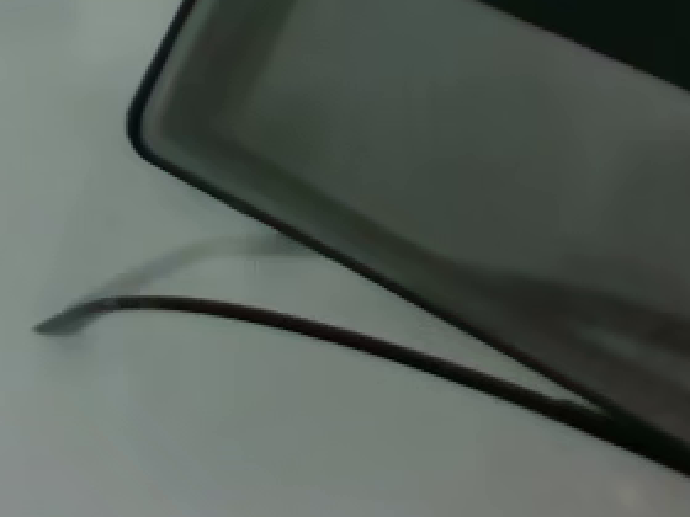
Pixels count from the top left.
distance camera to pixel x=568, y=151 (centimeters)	21
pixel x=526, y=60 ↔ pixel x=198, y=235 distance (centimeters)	6
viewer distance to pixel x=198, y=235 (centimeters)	23
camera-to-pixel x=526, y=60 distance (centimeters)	22
